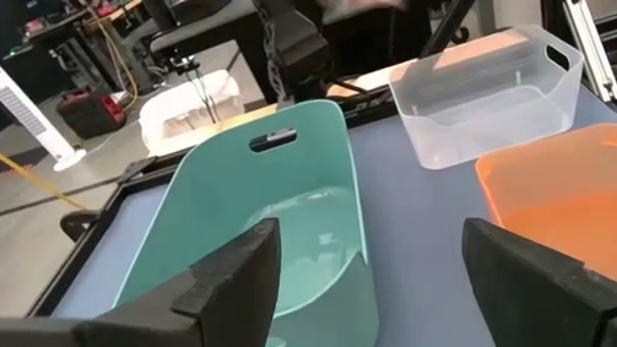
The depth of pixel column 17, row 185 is 161 inches.
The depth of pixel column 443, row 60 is 21 inches.
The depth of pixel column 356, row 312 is 11 inches.
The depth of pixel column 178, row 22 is 42 inches.
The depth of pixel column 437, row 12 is 36 inches.
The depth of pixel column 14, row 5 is 163 inches.
